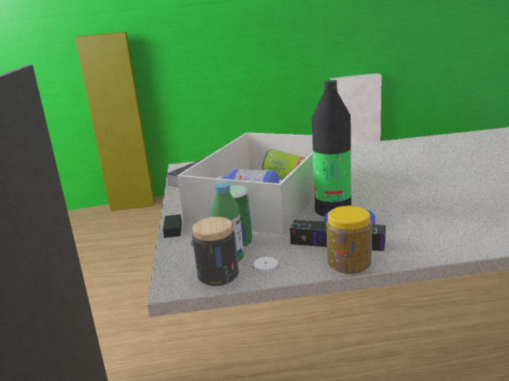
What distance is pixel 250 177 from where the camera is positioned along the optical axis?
118.7cm

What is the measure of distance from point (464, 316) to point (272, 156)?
1379mm

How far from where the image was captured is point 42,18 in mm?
3182

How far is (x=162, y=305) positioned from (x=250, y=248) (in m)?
0.240

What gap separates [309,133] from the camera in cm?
392.5

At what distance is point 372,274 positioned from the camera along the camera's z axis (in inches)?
35.95

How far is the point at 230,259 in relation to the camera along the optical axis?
903 millimetres

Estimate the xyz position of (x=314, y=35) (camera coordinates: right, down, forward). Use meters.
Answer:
(0.447, -1.159, 3.665)

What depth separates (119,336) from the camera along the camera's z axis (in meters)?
2.199

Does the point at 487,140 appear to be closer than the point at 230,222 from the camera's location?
No

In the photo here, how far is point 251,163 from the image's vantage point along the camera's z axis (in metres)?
1.496

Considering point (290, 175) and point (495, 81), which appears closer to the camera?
point (290, 175)

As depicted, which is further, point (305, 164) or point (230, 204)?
point (305, 164)

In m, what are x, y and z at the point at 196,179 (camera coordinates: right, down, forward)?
(-0.135, -0.025, 1.133)

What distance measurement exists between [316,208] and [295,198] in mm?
67

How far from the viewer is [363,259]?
2.973ft

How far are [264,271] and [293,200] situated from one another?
0.801 ft
